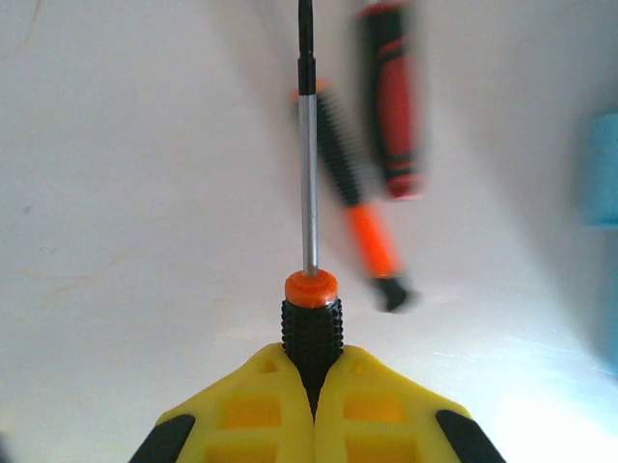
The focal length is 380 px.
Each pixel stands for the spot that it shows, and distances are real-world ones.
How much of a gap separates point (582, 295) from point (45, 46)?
244 millimetres

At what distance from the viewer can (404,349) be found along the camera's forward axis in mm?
177

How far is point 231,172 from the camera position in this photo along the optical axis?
138 mm

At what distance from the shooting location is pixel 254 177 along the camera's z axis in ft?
0.460

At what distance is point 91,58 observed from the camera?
12.0cm

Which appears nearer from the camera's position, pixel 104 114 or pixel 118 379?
pixel 104 114

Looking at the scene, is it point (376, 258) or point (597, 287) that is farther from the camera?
point (597, 287)

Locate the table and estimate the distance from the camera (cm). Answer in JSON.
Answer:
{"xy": [116, 193], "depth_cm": 13.4}

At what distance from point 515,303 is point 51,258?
0.198 metres

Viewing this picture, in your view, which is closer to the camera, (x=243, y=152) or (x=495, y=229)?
(x=243, y=152)

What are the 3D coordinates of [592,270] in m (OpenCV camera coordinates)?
(0.136, 0.019, 0.181)

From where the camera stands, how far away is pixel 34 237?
13.4cm

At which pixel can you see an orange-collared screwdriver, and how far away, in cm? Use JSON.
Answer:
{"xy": [310, 289], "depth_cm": 8.4}

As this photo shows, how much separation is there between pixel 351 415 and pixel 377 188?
0.095 meters

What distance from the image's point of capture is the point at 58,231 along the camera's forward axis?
0.134 meters

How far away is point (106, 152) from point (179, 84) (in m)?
0.034

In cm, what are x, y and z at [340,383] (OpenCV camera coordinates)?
(0.6, 3.0, 7.4)

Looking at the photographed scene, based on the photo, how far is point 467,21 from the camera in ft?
0.444

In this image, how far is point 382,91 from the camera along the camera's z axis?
0.416 ft
